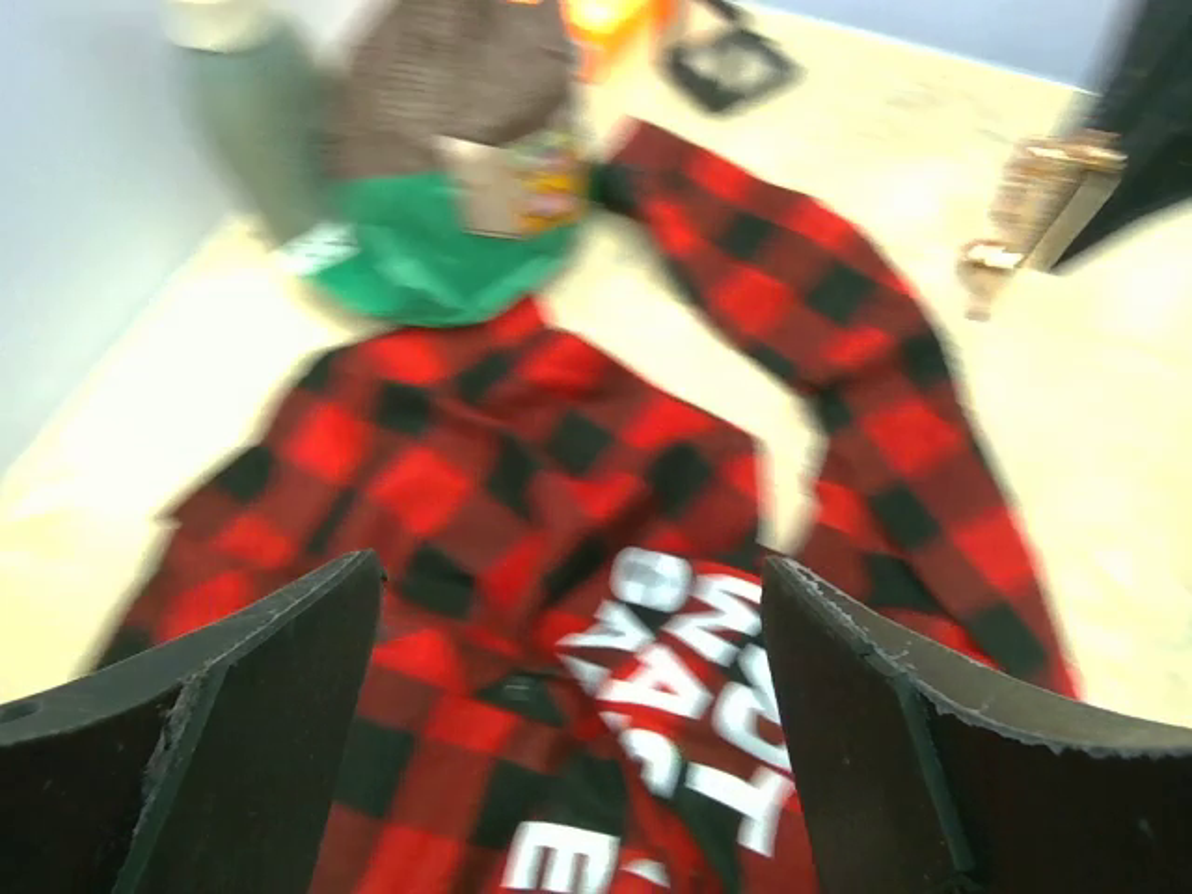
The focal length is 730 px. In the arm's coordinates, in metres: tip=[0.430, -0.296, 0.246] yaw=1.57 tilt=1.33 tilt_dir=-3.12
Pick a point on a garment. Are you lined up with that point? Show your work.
Garment: pixel (568, 699)
Where the gripper would land, going straight down: (609, 699)
Error right in the picture ~ -0.022 m
Error up in the picture ~ 0.009 m
Picture right, in the arm's axes = (cos(yaw), sin(yaw)) = (cos(1.57), sin(1.57)) = (0.001, 1.000)
Picture up, in the arm's axes = (-sin(yaw), cos(yaw)) = (-1.000, 0.001)
Move = error right * picture right + error up * picture up = -0.022 * (0.001, 1.000) + 0.009 * (-1.000, 0.001) = (-0.009, -0.022) m
Goal = tip + move = (0.430, -0.296) + (-0.009, -0.022) = (0.421, -0.318) m
Length of the move = sqrt((-0.009)**2 + (-0.022)**2) = 0.024 m
Lined up (within 0.02 m)? 0.024 >= 0.02, so no
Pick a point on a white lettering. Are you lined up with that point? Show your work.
White lettering: pixel (568, 842)
Where the gripper would land, going straight down: (609, 699)
Error right in the picture ~ -0.018 m
Error up in the picture ~ -0.051 m
Picture right, in the arm's axes = (cos(yaw), sin(yaw)) = (cos(1.57), sin(1.57)) = (0.001, 1.000)
Picture up, in the arm's axes = (-sin(yaw), cos(yaw)) = (-1.000, 0.001)
Move = error right * picture right + error up * picture up = -0.018 * (0.001, 1.000) + (-0.051) * (-1.000, 0.001) = (0.051, -0.018) m
Goal = tip + move = (0.430, -0.296) + (0.051, -0.018) = (0.481, -0.314) m
Length of the move = sqrt(0.051**2 + (-0.018)**2) = 0.054 m
Lined up (within 0.02 m)? 0.054 >= 0.02, so no
